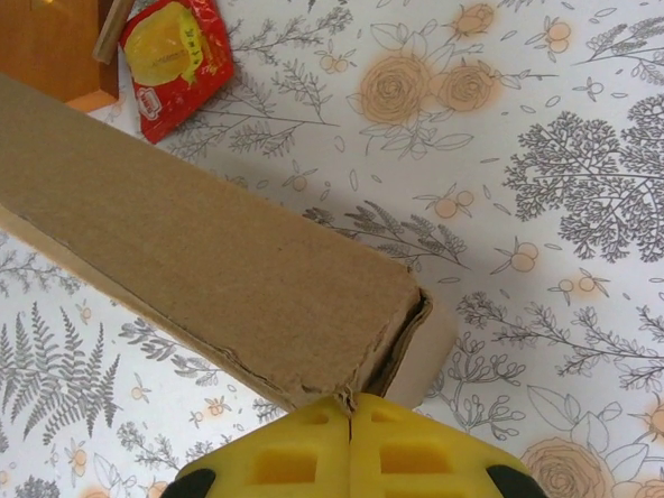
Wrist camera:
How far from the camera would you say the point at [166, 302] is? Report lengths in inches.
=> 4.0 in
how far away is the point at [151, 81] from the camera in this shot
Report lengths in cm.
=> 29.9 cm
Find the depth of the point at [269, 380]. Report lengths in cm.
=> 9.0 cm
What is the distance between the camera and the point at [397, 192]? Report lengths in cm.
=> 24.4 cm
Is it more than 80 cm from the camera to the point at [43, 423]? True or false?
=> False
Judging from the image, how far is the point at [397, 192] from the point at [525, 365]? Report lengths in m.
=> 0.111 m
